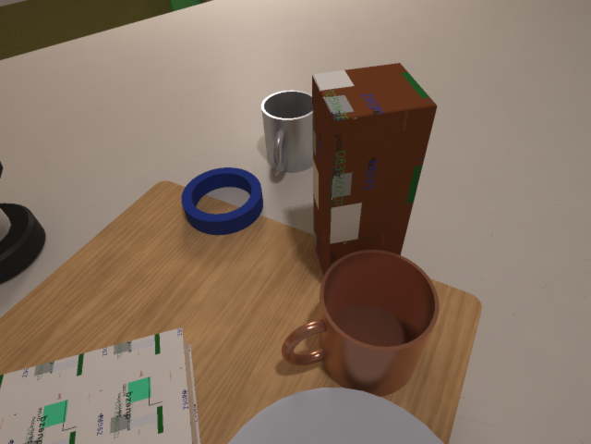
The distance from the camera to the box at (366, 158) is 293 millimeters.
The distance between the camera and the mug at (288, 130) comes out to 503 millimeters.
For the surface at (319, 208) versus the surface at (317, 441), the deeper object is the surface at (319, 208).
The real-world distance between the mug at (288, 130) and the box at (366, 158) is approximately 229 millimeters.
The depth of the surface at (222, 208) is 508 millimeters.
The surface at (325, 357) lies at roughly 340 millimeters from the camera.
